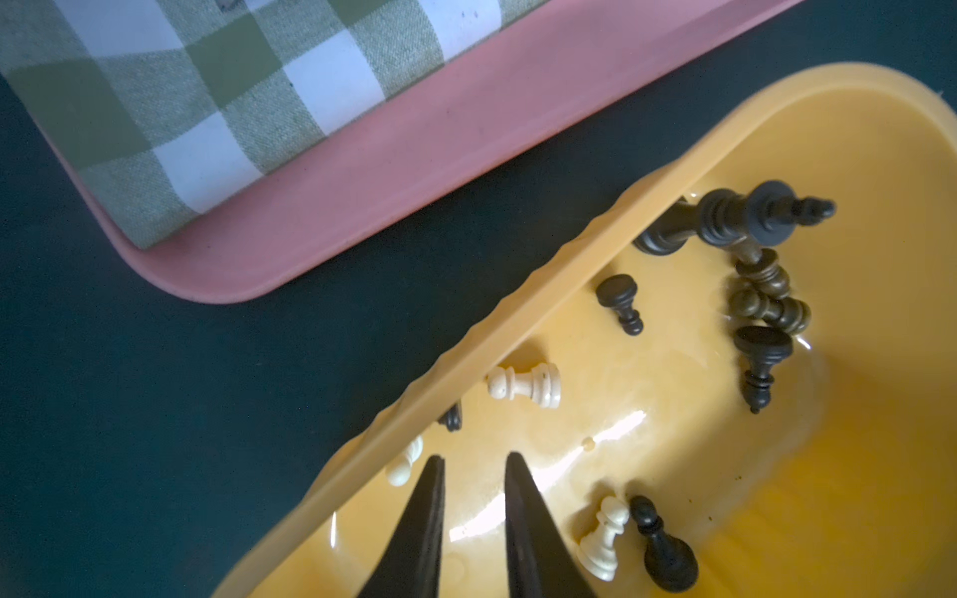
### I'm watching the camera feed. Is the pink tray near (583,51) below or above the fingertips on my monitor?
Above

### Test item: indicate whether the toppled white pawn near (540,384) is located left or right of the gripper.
Right

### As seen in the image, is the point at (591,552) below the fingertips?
Yes

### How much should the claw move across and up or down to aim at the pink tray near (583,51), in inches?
Right 1.5in / up 4.2in

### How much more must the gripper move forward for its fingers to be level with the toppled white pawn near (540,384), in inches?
Around 1.5in

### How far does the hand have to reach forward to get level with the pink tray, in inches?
Around 3.2in

